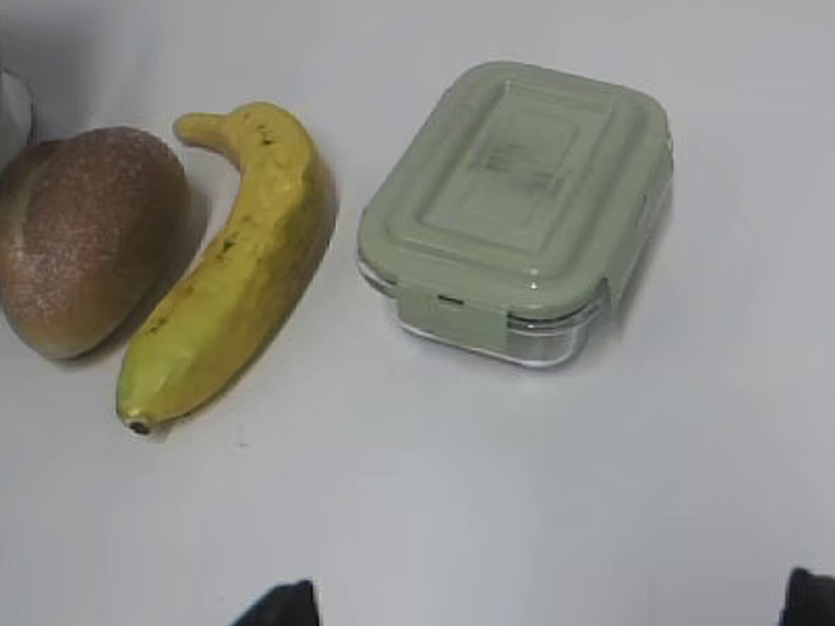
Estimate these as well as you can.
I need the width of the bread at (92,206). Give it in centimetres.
9.9

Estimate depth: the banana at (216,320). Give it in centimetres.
40.6

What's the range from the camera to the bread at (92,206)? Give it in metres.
0.406

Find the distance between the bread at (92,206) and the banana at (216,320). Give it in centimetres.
6.6

